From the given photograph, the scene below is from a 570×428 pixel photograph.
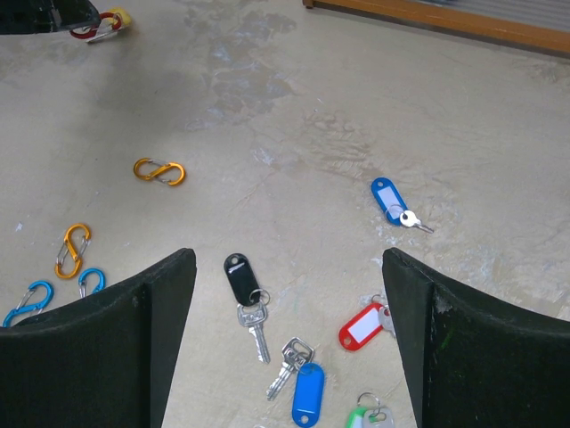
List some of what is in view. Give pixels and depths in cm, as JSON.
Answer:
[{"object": "black tag", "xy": [238, 275], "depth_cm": 30.7}]

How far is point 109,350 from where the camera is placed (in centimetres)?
8.0

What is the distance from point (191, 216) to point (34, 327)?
0.265m

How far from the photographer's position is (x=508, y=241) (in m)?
0.310

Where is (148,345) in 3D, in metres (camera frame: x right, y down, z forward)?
(-0.042, 0.037, 0.101)

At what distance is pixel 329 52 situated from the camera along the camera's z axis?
1.224ft

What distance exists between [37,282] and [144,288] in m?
0.284

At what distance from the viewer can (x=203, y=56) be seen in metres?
0.377

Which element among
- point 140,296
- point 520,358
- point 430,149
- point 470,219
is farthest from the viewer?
point 430,149

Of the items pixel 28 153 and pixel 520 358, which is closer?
pixel 520 358

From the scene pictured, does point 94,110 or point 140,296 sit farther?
point 94,110

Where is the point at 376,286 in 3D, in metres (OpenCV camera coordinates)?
(0.074, 0.059, 0.303)

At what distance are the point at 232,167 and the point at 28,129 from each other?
22.2 centimetres

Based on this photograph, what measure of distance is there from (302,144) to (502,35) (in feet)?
0.764

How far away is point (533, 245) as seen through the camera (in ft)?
1.012

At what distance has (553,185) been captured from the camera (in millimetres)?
323

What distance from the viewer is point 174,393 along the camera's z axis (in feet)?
0.935

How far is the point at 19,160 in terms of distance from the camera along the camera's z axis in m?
0.350
